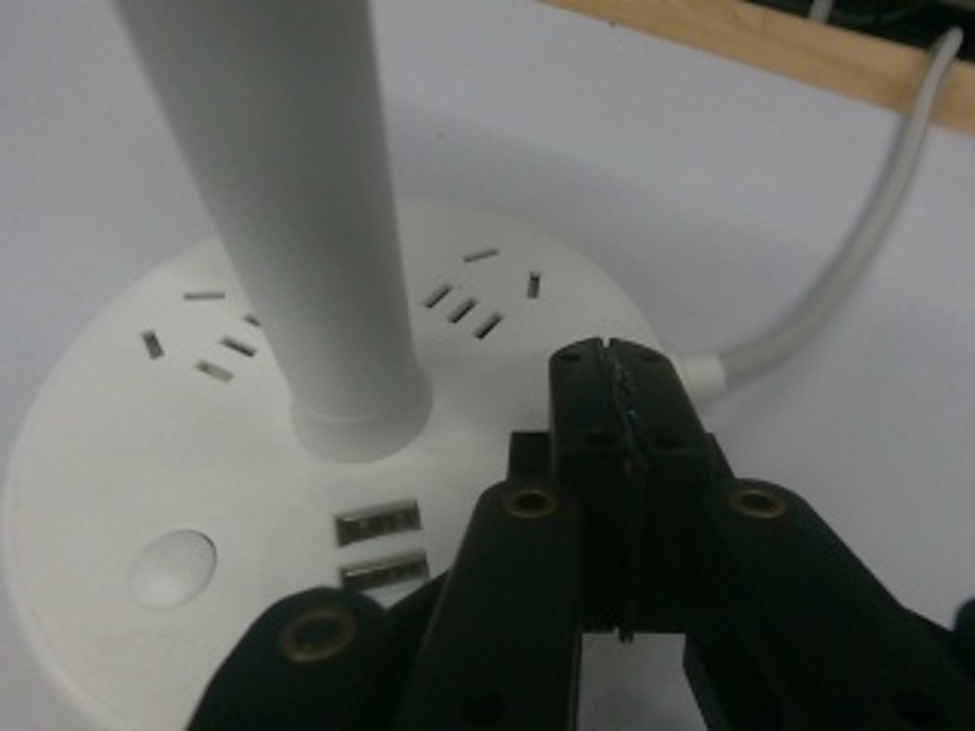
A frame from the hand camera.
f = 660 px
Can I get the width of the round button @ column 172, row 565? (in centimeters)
1.2 cm

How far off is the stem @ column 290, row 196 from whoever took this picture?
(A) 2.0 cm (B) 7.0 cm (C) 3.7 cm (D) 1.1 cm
(B) 7.0 cm

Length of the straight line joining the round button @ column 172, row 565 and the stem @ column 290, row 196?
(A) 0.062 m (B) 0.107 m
(A) 0.062 m

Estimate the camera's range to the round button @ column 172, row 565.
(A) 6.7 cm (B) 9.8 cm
(B) 9.8 cm

